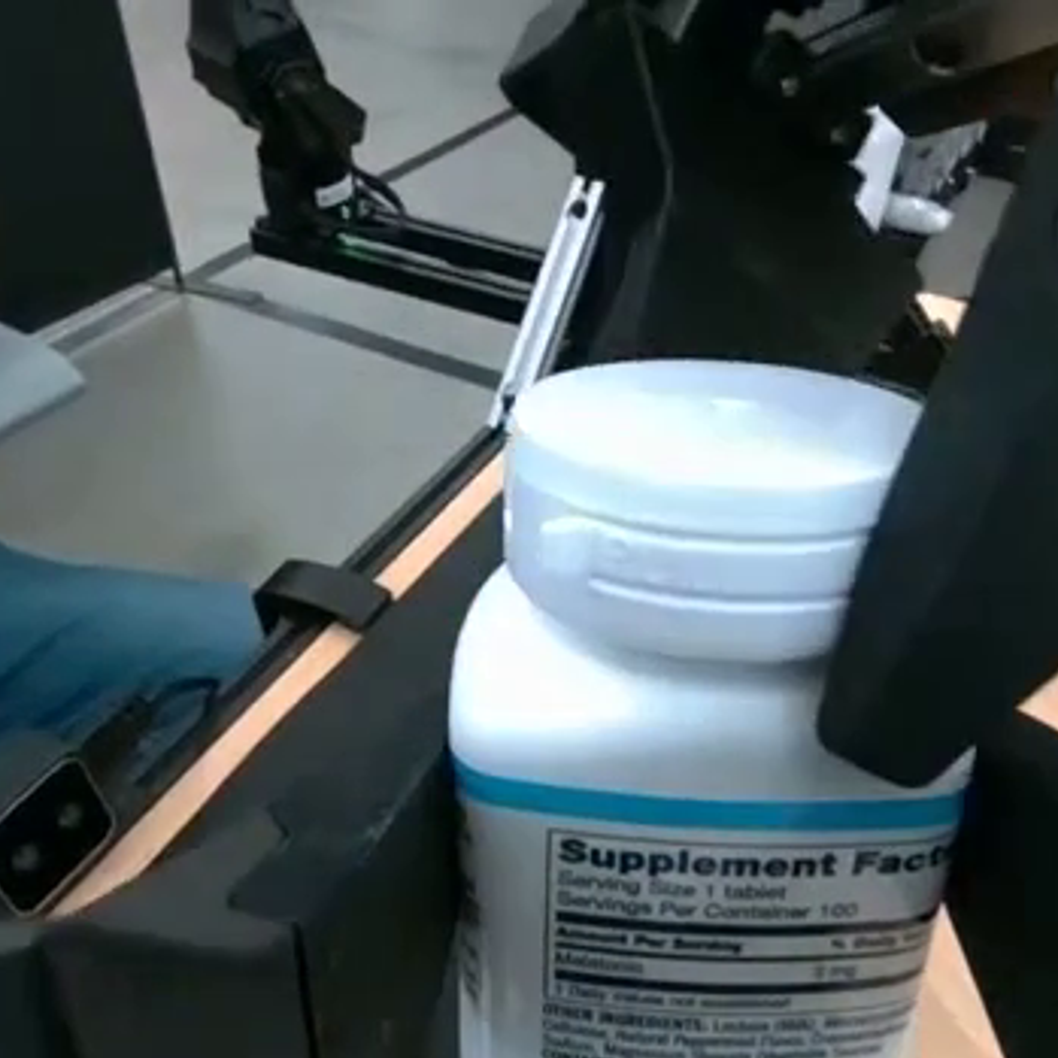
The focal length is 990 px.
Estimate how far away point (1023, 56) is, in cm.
12.3
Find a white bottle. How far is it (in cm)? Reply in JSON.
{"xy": [704, 874], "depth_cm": 8.1}
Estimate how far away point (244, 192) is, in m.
2.816
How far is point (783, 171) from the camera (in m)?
0.141
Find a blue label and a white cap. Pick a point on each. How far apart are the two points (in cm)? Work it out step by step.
Blue label: at (510, 792), depth ≈ 8.3 cm
White cap: at (698, 468), depth ≈ 7.7 cm
Difference in the image plane ≈ 3.1 cm
Depth difference = 8.3 − 7.7 = 0.6 cm
Distance = √(difference in the image plane² + depth difference²) = √(3.1² + 0.6²) = 3.2 cm
